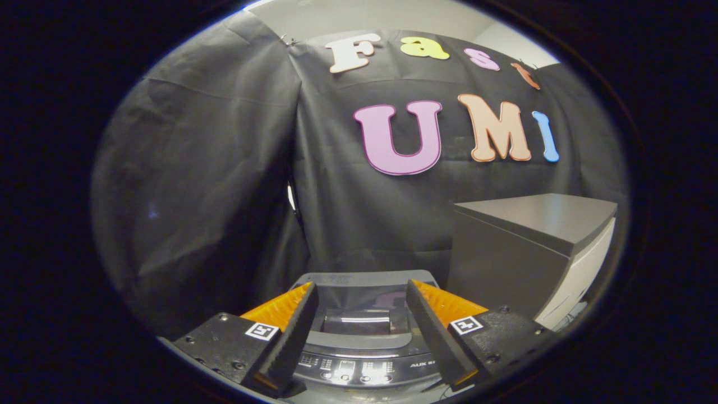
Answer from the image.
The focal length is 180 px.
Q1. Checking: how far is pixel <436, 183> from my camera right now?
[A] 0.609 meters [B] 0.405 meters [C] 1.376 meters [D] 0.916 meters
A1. A

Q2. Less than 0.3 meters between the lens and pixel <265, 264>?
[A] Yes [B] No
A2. B

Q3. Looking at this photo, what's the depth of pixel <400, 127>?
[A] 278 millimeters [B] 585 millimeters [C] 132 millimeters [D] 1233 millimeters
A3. B

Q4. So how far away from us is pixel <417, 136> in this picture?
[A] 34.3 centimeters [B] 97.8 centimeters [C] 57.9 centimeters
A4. C

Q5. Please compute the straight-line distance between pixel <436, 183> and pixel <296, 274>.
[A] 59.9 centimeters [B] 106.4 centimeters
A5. A

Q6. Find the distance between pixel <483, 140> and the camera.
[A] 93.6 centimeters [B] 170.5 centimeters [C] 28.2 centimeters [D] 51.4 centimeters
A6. D

